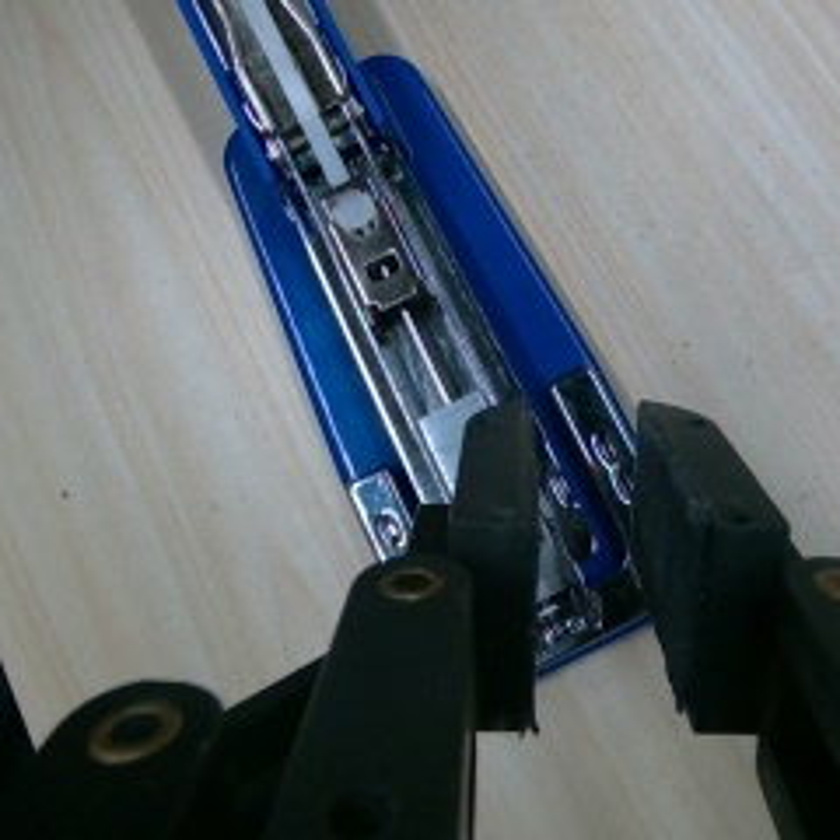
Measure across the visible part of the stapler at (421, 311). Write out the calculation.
True size ≈ 5.3 cm
Edge pixels: (300, 363), (535, 264)
Apparent size = √((535 − 300)² + (363 − 264)²) = 255 px
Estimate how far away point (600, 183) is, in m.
0.169
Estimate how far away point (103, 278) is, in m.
0.177
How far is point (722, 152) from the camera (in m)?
0.167
